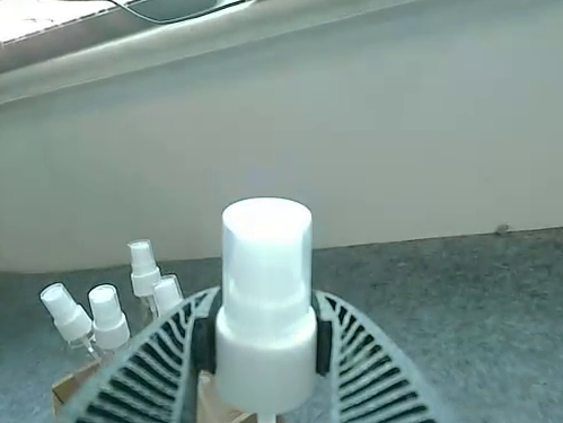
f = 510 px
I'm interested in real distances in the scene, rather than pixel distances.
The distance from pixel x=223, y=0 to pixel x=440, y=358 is 0.355 meters.
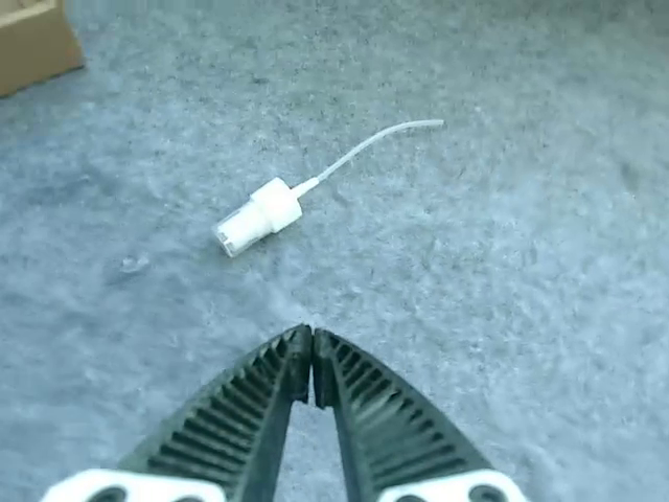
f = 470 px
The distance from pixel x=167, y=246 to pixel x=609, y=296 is 0.229 meters.
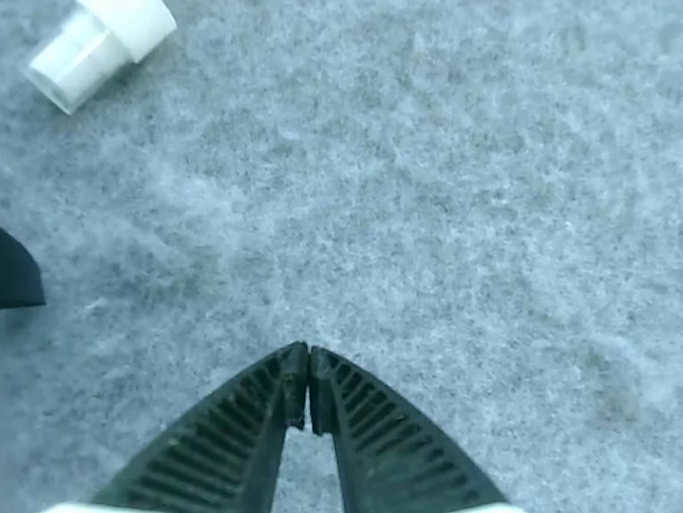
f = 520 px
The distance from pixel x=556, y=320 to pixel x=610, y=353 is 0.018 meters.
